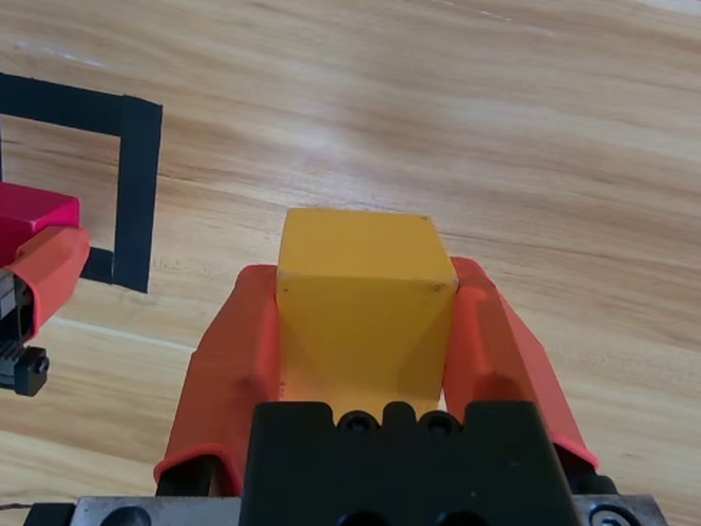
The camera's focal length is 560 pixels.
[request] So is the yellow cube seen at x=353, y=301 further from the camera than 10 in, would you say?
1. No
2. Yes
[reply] 1.
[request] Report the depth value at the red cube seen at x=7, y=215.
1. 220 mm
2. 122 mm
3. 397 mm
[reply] 1.
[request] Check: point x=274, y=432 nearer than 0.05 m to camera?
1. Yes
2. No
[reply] 2.
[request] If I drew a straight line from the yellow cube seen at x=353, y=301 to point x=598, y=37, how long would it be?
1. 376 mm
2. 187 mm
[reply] 2.
